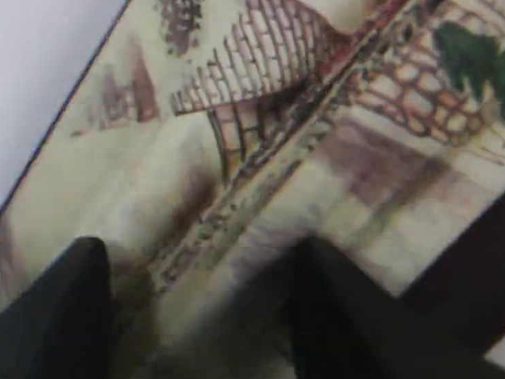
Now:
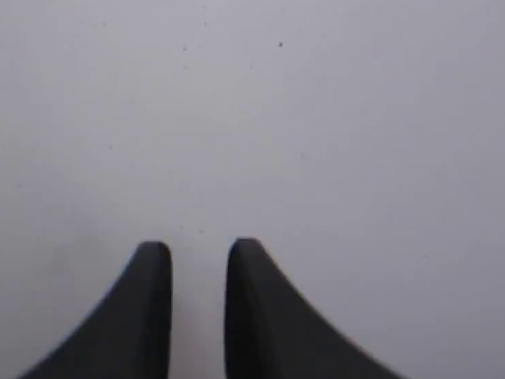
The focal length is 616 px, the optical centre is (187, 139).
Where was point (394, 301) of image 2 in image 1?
out of view
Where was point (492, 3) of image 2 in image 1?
out of view
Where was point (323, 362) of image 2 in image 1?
on the gripper
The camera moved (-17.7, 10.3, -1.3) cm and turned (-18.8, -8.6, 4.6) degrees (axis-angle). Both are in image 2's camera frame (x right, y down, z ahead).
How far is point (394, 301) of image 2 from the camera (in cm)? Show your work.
In image 1: out of view, so can't triangulate
Estimated depth ≈ 17.8 cm
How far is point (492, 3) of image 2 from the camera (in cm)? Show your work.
In image 1: out of view, so can't triangulate
Estimated depth ≈ 15.3 cm
